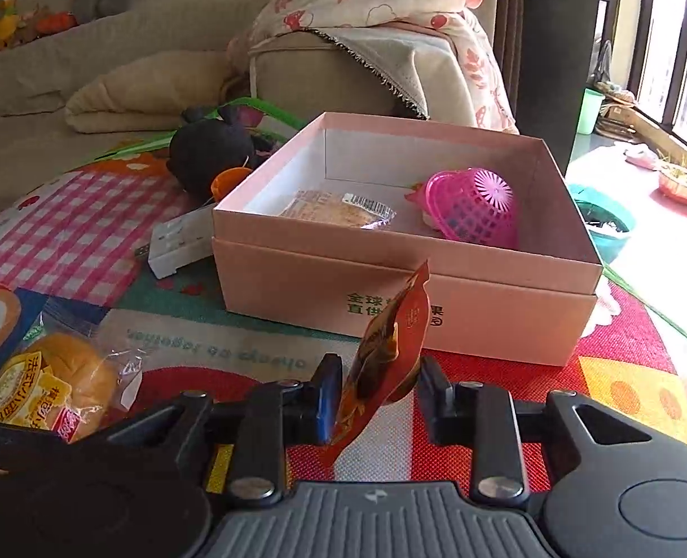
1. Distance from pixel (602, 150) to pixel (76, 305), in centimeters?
278.7 centimeters
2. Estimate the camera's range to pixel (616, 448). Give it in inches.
2.2 inches
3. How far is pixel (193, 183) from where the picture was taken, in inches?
13.3 inches
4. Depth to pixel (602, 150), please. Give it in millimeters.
2198 millimeters
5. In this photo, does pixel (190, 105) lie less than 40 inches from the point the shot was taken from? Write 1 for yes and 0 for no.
1
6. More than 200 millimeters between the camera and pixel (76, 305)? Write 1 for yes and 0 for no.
1
